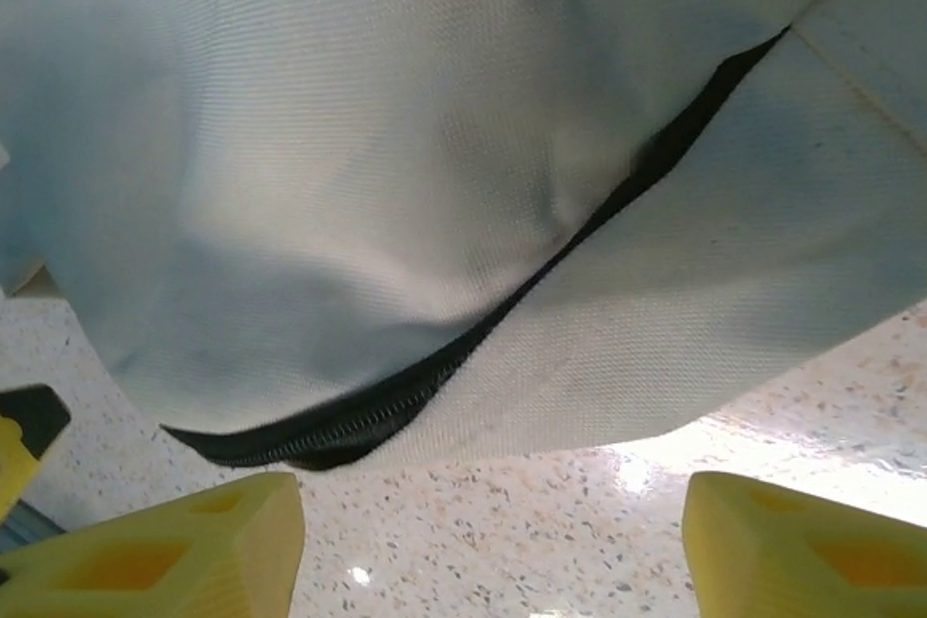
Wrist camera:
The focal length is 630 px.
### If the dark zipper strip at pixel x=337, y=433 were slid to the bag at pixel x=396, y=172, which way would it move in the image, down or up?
Up

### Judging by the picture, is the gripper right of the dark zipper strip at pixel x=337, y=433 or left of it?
Right

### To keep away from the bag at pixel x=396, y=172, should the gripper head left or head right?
Right

